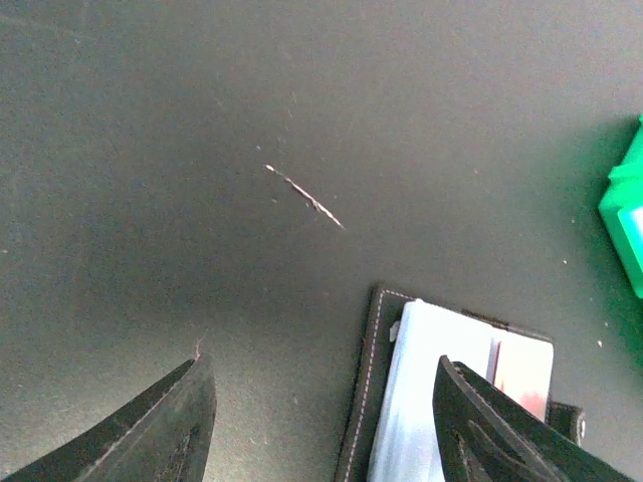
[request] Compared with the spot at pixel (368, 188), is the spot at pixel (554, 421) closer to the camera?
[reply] No.
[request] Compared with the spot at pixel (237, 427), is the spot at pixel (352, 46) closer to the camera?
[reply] No.
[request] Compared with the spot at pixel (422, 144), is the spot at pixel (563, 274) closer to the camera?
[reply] No.
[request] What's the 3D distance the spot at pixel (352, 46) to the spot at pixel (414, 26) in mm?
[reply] 47 millimeters.
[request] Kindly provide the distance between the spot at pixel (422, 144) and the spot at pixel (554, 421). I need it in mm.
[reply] 181 millimeters.
